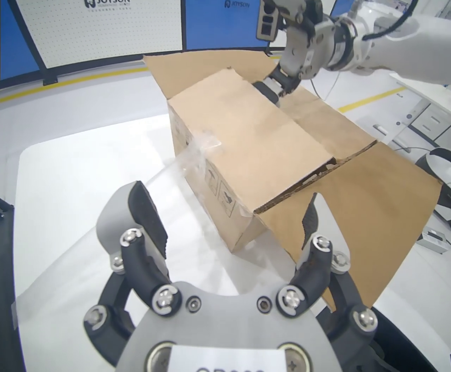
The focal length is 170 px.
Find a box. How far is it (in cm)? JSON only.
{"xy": [276, 156], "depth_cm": 21.0}
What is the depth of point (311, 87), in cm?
237.6
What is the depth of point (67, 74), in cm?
158.9
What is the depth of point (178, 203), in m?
0.349
